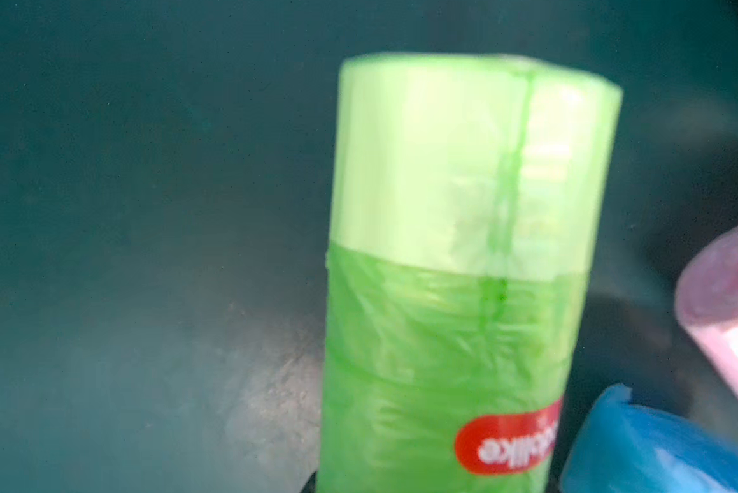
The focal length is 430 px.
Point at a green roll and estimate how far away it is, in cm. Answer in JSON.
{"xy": [475, 142], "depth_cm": 5.5}
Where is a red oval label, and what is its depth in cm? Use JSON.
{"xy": [500, 445], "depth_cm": 6.1}
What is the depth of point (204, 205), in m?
0.130
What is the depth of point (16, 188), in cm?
13.1
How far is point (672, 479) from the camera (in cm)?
9.7
